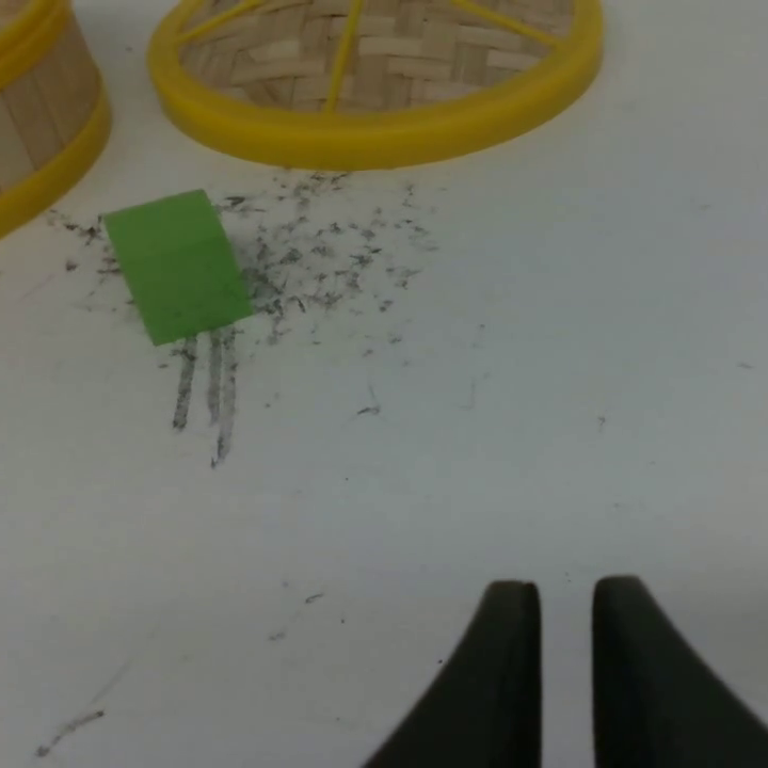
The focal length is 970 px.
The breadth of the green cube at [173, 249] is about 3.5 centimetres.
